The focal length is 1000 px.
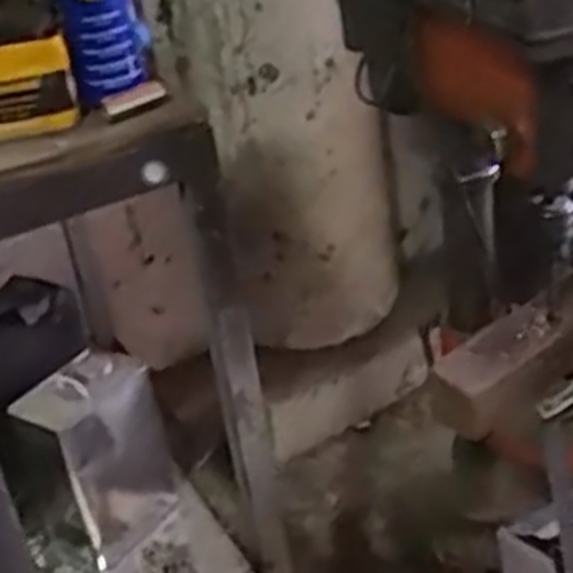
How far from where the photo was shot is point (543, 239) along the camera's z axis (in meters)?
1.288

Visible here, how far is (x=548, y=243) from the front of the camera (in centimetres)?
127.4

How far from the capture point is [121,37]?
1007mm

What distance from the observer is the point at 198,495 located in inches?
58.59

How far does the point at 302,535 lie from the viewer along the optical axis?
6.234 feet

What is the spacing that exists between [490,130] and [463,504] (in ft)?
2.551

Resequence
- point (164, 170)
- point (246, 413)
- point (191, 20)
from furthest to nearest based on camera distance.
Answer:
1. point (191, 20)
2. point (246, 413)
3. point (164, 170)

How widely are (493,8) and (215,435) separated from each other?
1.009 meters

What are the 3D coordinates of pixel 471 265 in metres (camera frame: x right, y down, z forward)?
(0.291, -0.033, 1.568)

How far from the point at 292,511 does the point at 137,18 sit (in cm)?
120.2

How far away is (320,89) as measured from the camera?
6.372 ft

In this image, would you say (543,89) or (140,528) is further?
(140,528)

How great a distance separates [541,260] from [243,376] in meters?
0.430

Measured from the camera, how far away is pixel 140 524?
1454mm

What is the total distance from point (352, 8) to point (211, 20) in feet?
1.399

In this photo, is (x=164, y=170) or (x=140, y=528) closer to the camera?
(x=164, y=170)

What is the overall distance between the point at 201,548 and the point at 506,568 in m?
0.494

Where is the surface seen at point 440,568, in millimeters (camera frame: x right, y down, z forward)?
(263, 478, 1730)

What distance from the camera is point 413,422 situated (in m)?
2.429

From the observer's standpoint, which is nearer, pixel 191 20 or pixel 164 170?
pixel 164 170

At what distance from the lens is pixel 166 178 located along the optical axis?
39.94 inches

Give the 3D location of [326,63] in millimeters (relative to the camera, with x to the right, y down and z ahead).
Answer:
(77, -430, 1911)

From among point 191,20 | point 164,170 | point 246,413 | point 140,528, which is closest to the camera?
point 164,170
